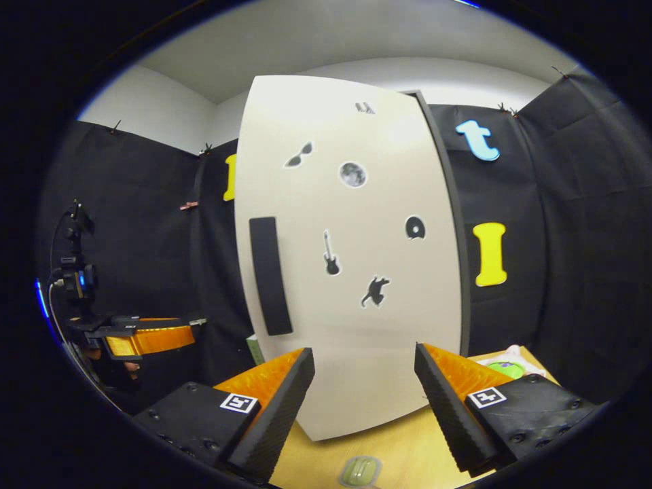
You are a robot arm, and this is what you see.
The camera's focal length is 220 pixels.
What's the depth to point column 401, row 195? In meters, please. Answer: 0.289 m
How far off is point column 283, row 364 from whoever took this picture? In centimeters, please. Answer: 11.6 cm
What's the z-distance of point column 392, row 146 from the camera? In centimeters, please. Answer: 29.3 cm
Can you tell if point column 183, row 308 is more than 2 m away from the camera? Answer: No
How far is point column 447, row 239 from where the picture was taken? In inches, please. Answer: 12.1 in
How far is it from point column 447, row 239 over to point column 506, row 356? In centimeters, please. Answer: 50.5 cm
